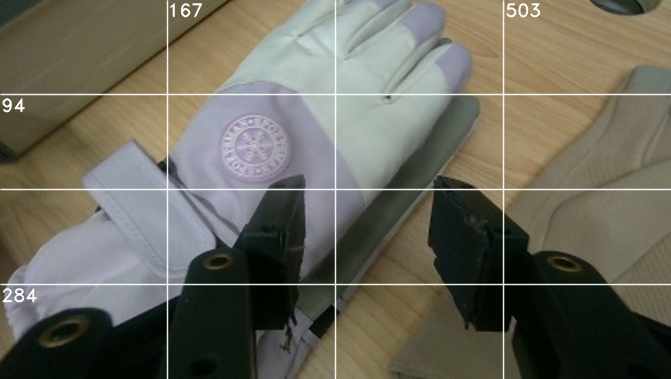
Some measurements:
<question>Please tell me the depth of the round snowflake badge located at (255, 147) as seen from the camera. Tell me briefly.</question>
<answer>Approximately 14.1cm.</answer>
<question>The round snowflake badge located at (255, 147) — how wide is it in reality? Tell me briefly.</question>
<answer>Around 2.8cm, I'd say.</answer>
